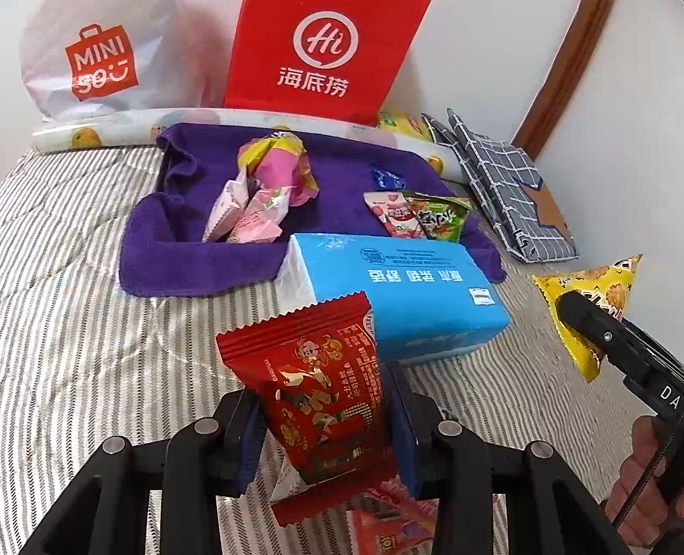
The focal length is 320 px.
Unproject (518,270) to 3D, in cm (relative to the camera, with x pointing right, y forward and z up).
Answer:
(24.8, 39.5, 1.1)

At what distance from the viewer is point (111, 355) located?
157mm

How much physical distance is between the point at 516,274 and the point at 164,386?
41.7cm

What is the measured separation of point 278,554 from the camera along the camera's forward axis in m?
0.117

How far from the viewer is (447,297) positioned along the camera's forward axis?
0.203 meters

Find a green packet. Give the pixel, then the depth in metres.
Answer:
(440,217), 0.300 metres

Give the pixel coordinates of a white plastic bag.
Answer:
(100, 40)

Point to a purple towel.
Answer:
(199, 245)

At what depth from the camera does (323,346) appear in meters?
0.099

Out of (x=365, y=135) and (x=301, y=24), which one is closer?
(x=301, y=24)

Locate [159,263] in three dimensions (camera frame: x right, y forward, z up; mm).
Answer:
(-120, 183, 10)

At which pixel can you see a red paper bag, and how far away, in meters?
(322, 35), 0.319 meters

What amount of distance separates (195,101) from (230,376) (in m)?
0.362

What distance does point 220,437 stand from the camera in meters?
0.071

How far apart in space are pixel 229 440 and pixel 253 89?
42.2cm

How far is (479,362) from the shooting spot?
0.255 meters

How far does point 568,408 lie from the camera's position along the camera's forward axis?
0.253m

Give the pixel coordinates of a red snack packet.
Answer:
(322, 389)

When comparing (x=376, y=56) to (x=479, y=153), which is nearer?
(x=376, y=56)

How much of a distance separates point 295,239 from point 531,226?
43.2 cm

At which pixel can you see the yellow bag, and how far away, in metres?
(589, 291), 0.143 metres

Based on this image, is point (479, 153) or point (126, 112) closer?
point (126, 112)

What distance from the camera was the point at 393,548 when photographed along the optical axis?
0.126 metres
